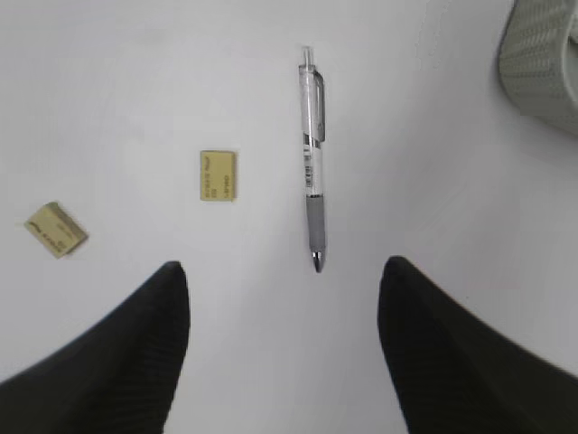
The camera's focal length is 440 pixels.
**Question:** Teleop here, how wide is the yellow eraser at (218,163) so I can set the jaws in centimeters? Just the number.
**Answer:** 2.2

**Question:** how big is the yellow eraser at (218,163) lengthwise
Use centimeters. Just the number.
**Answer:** 3.2

